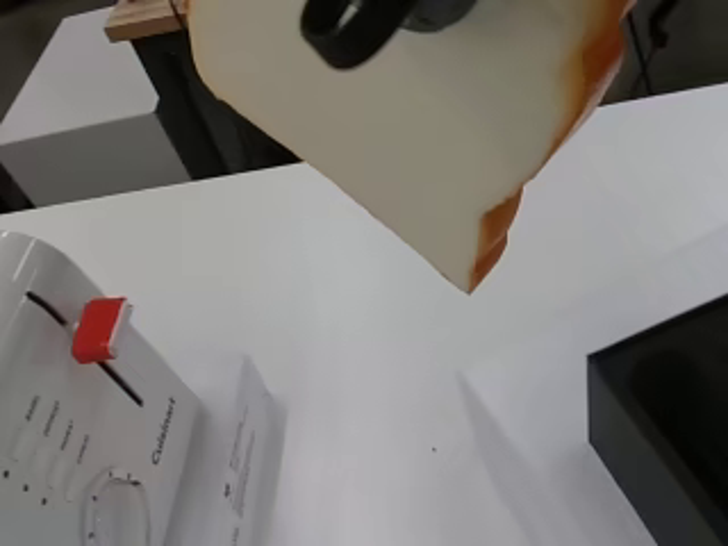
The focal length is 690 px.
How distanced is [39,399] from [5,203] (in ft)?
5.600

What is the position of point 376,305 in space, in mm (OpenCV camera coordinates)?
(8, 28, 571)

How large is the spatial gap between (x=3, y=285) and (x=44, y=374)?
46 mm

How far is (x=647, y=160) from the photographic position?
24.18 inches

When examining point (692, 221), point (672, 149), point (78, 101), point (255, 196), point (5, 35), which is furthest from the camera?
point (5, 35)

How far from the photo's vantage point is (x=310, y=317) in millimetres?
579

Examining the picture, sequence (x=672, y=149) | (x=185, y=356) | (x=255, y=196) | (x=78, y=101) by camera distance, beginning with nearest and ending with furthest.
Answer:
(x=185, y=356)
(x=672, y=149)
(x=255, y=196)
(x=78, y=101)

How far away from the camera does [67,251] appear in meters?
0.711

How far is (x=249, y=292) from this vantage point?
614 millimetres

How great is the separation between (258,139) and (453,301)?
141.2 cm

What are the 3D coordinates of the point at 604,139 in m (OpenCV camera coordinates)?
(0.219, -0.123, 0.644)

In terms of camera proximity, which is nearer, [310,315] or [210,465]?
[210,465]

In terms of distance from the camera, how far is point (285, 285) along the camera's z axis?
2.003 ft

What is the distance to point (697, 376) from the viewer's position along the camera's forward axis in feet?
0.911

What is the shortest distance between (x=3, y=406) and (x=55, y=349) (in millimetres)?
41

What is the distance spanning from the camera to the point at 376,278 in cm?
59.2

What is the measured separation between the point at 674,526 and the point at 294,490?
271 millimetres

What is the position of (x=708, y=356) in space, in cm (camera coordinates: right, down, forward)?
(13.9, 3.4, 28.3)

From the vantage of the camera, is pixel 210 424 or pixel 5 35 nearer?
pixel 210 424

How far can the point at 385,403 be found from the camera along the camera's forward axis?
0.507 m

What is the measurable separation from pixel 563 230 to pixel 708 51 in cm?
155.6

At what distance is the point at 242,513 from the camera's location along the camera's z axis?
17.99 inches

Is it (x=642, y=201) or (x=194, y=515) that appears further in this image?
(x=642, y=201)
